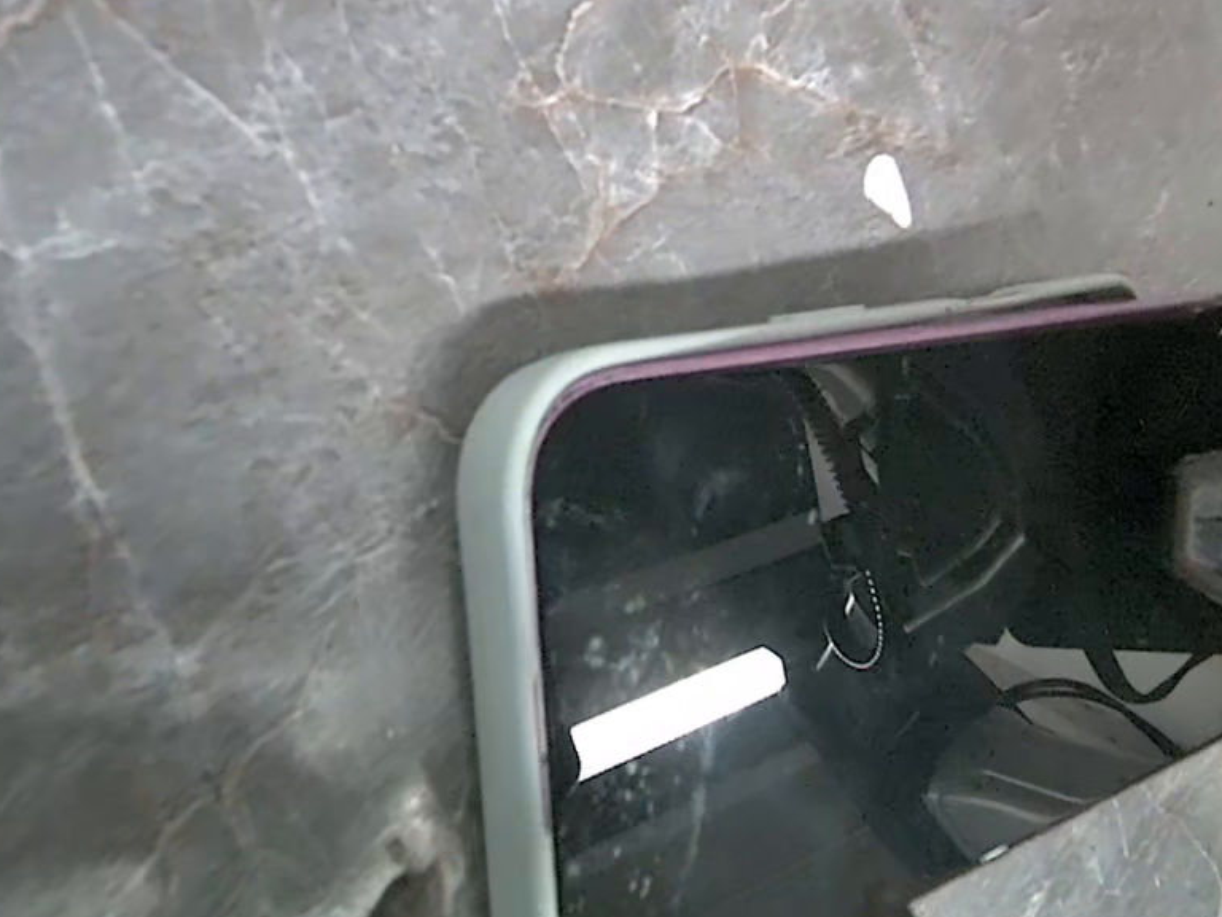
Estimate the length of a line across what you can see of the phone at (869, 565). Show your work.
True size ≈ 6.9 cm
Edge pixels: (838, 319), (910, 891)
Size in the image = √((910 - 838)² + (891 - 319)²) = 577 px
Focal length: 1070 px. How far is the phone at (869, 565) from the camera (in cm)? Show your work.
Distance = focal length × true size / size in the image = 1070 × 6.9 / 577 = 12.8 cm
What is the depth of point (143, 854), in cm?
9.7
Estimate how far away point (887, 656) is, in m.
0.137
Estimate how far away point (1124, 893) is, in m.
0.209
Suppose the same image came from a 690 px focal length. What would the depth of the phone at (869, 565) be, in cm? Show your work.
Distance = focal length × true size / size in the image = 690 × 6.9 / 577 = 8.3 cm
